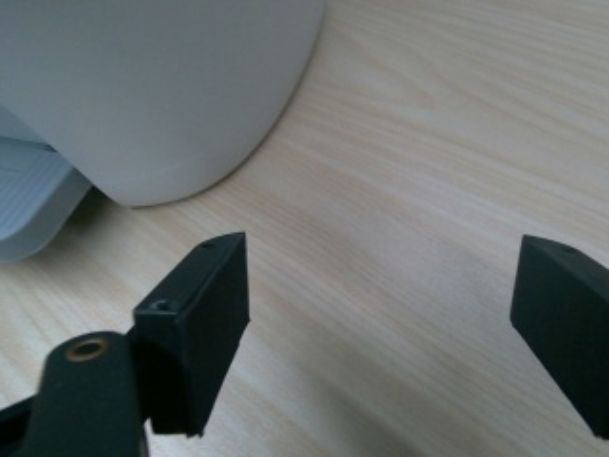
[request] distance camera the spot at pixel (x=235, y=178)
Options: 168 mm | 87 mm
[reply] 168 mm
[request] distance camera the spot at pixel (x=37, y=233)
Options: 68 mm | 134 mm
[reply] 134 mm
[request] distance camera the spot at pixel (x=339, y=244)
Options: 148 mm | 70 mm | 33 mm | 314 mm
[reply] 148 mm
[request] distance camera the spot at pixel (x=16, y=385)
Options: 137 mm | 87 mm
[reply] 137 mm
